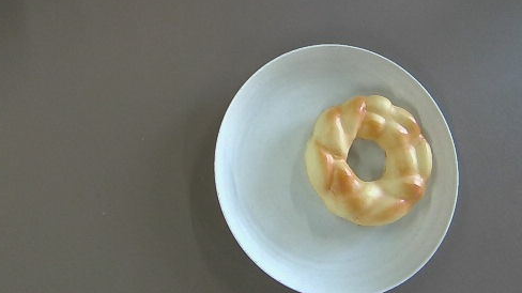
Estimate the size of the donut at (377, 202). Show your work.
Physical size: about 10.0 cm
Edge pixels: (340, 105), (397, 218)
Size in the image = sqrt((397 - 340)^2 + (218 - 105)^2) = 127 px
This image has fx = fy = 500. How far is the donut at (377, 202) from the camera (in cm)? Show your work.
Distance = focal length * physical size / size in the image = 500 * 10.0 / 127 = 39.4 cm
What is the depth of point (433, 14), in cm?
45.8
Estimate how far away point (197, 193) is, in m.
0.40
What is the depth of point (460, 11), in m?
0.46
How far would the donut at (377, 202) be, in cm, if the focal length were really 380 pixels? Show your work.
Distance = focal length * physical size / size in the image = 380 * 10.0 / 127 = 29.9 cm
